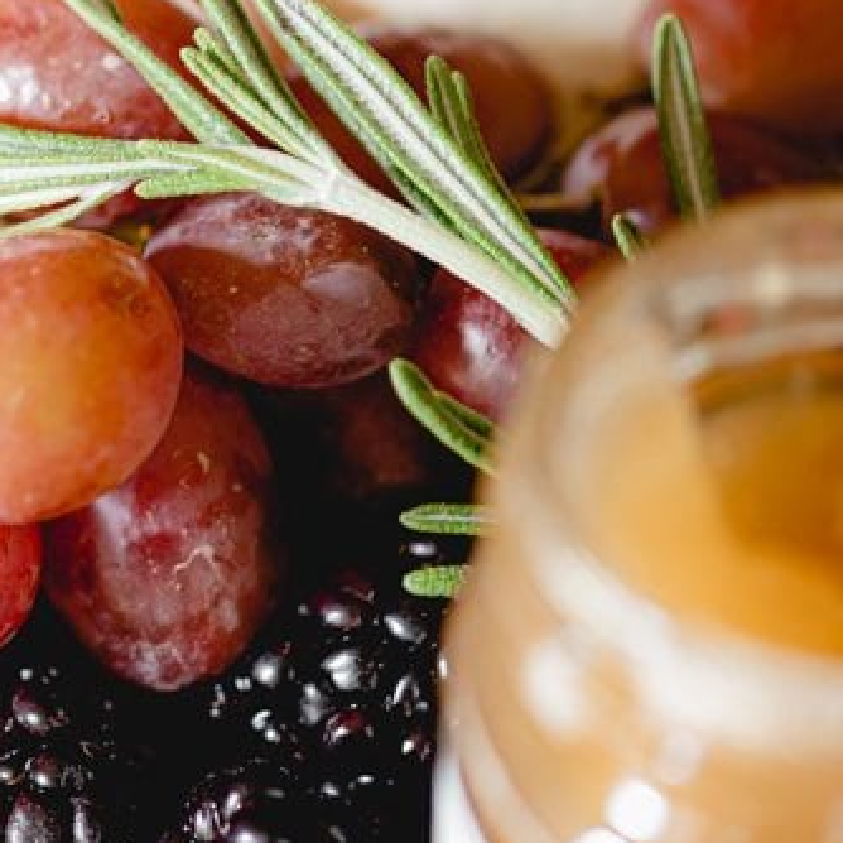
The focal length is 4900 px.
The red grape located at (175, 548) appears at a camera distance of 0.353 m.
